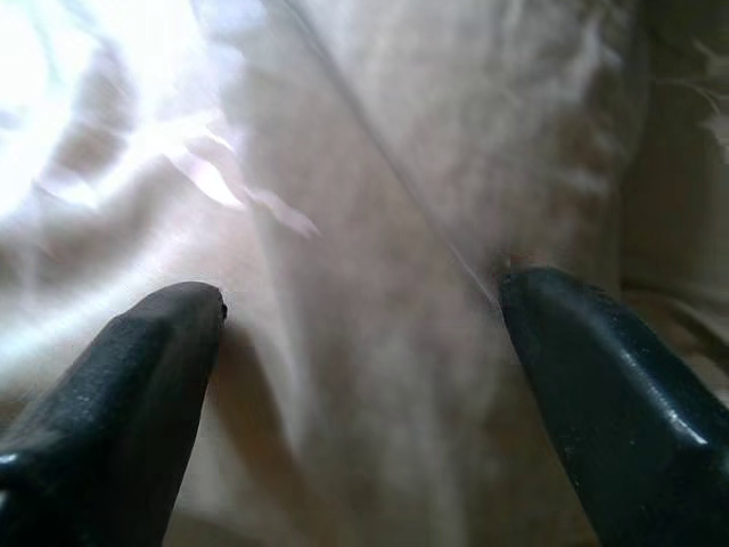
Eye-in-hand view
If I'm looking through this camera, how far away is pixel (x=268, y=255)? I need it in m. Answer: 0.106
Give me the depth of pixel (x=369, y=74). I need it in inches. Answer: 4.5
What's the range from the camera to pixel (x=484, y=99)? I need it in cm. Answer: 11.4
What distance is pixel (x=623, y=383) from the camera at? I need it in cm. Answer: 6.3
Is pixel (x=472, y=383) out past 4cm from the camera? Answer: yes
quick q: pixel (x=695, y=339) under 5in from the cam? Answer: no
